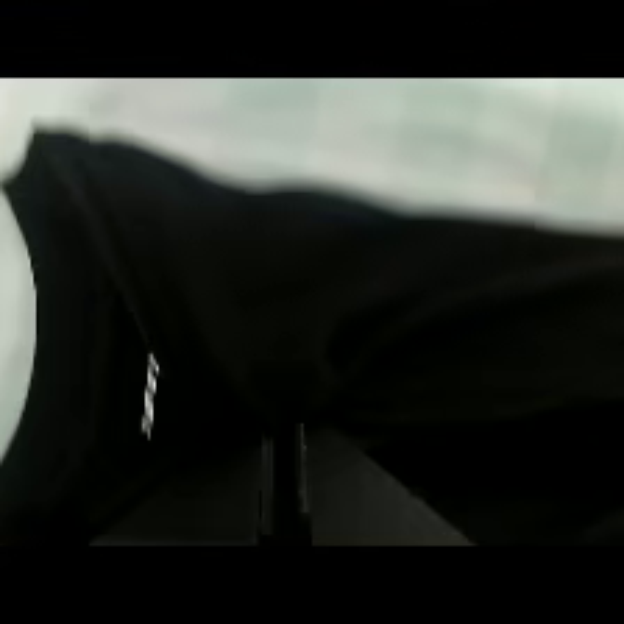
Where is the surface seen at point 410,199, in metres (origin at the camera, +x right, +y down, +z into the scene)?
(0.052, -0.053, 0.288)

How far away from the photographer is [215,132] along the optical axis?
0.842 ft

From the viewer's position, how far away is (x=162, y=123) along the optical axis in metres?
0.250

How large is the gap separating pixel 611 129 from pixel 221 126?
0.187 m

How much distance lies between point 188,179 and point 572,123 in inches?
7.14

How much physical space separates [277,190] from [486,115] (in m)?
0.105

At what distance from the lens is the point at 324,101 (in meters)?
0.268

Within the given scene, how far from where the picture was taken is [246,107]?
0.259 meters

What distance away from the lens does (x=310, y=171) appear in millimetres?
271

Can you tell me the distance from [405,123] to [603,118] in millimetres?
103

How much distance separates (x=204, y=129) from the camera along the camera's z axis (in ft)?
0.837

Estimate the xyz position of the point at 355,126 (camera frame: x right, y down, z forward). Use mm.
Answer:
(26, -81, 274)

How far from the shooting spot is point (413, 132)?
0.283 m

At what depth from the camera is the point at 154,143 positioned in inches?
9.86

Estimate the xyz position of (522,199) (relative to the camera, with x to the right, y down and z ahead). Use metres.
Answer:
(0.106, -0.057, 0.307)

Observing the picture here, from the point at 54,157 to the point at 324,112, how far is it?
4.16 inches

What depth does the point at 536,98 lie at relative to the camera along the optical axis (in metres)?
0.298

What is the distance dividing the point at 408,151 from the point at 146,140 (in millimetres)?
109
